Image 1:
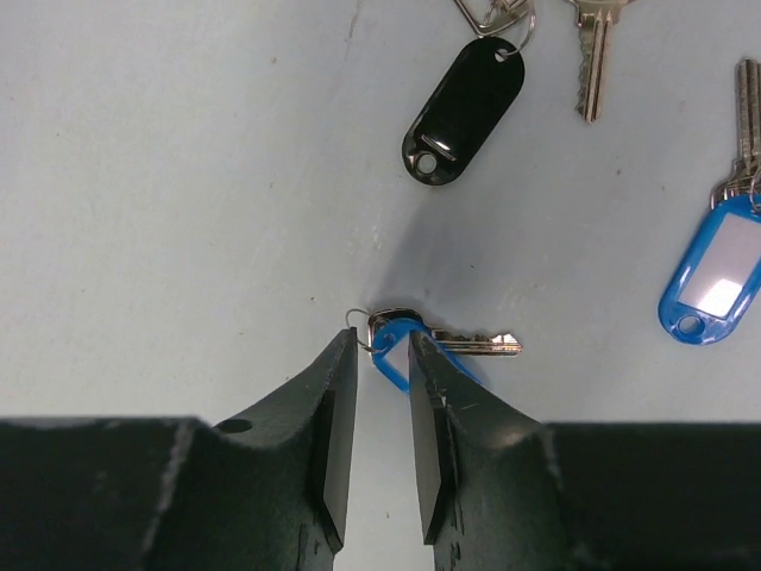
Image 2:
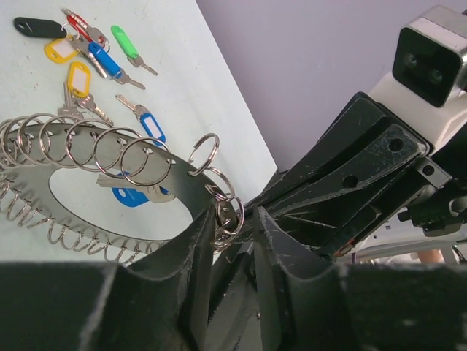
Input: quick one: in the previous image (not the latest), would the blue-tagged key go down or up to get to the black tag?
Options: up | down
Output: up
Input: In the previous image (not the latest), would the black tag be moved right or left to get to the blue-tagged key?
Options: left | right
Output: right
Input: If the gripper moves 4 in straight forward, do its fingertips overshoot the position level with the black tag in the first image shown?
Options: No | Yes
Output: Yes
